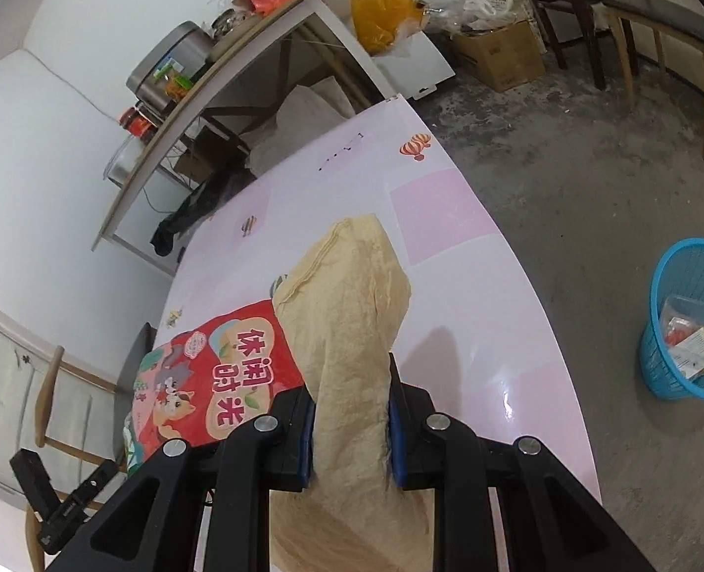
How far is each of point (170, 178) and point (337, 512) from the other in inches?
65.06

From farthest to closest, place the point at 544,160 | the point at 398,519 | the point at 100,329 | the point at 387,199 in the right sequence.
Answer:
the point at 100,329, the point at 544,160, the point at 387,199, the point at 398,519

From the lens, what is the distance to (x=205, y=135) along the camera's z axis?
150.0cm

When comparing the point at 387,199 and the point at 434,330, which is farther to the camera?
the point at 387,199

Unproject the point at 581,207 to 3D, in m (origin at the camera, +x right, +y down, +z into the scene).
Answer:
(0.586, -0.203, 0.596)

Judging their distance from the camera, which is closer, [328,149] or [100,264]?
[328,149]

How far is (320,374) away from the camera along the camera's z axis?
8.6 cm

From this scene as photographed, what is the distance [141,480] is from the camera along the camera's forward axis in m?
0.047

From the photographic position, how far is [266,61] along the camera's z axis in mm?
1290

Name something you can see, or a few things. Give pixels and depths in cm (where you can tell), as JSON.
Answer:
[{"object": "crumpled tan paper", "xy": [352, 360], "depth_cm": 8.5}, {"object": "blue trash basket", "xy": [693, 321]}]

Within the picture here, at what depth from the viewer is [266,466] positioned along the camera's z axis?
6.2 cm

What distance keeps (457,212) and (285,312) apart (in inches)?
6.74

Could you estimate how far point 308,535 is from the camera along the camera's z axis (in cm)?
7.6

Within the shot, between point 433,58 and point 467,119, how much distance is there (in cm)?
42.3

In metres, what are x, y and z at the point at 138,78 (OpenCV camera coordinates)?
(-0.574, -0.566, 0.522)

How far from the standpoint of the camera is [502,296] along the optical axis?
16.7 cm

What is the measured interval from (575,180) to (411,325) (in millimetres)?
792

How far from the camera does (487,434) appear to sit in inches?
5.19
